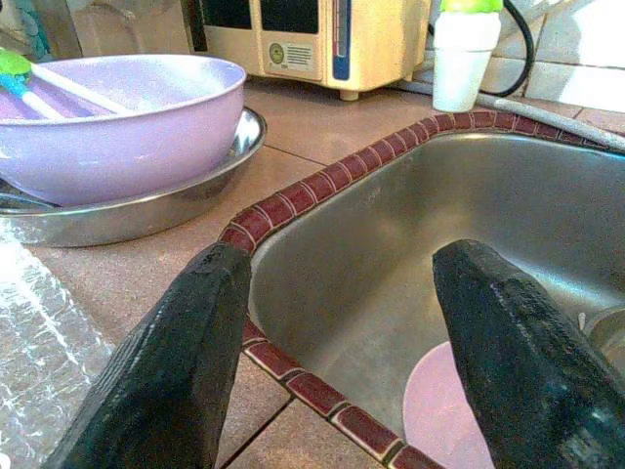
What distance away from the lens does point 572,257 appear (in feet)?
1.149

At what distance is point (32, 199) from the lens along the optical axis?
19.0 centimetres

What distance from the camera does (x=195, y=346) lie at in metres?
0.063

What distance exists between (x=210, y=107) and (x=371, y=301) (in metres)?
0.217

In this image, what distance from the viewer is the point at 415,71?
450mm

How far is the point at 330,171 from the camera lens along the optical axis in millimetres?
270

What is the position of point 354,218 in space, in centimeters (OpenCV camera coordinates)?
(3.0, -0.8, 28.7)

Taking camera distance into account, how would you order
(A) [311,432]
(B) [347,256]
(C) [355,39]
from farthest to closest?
(C) [355,39] > (B) [347,256] > (A) [311,432]

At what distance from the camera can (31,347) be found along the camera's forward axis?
0.143m

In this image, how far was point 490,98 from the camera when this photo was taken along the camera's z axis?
14.44 inches

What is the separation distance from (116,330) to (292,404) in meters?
0.074

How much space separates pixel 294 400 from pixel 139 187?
0.394 ft

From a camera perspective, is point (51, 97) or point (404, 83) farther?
point (404, 83)

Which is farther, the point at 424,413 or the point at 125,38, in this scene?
the point at 125,38

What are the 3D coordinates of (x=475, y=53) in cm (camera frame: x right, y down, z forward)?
(13.8, -15.0, 33.4)

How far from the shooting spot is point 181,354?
2.42 inches

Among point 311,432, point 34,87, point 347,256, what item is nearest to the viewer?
point 311,432

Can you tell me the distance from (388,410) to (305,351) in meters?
0.071

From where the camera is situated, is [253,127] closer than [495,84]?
Yes

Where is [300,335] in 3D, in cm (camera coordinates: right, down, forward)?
(-0.9, 7.3, 27.0)

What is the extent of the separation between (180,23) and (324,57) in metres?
0.150

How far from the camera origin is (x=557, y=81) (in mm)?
388

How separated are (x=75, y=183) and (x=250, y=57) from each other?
0.289 metres
